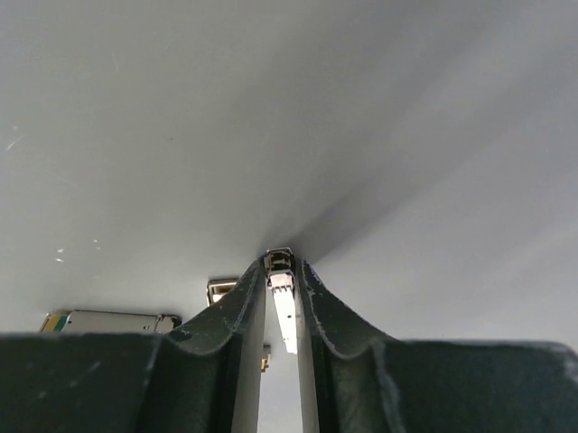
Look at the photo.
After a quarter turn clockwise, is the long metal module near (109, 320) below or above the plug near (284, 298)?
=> Above.
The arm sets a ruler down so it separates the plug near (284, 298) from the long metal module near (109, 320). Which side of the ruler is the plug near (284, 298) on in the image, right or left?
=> Right.
